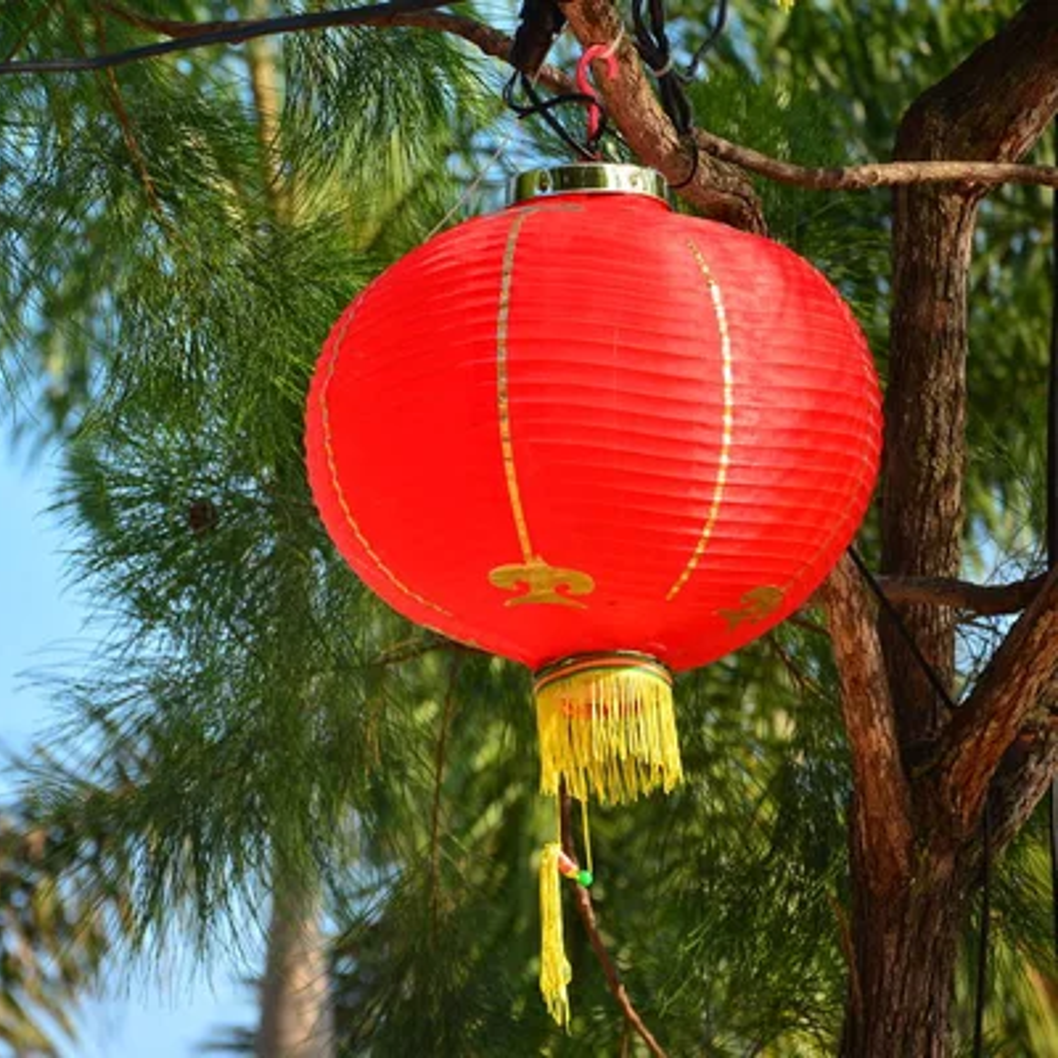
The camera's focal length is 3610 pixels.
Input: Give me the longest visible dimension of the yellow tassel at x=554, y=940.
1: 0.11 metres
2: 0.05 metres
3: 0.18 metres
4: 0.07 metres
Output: 1
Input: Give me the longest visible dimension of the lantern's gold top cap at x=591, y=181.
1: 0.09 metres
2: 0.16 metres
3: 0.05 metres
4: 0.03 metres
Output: 1
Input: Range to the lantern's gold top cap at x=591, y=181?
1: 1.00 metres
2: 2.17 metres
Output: 2
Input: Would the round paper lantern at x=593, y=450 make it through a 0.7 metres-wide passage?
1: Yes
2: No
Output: 1
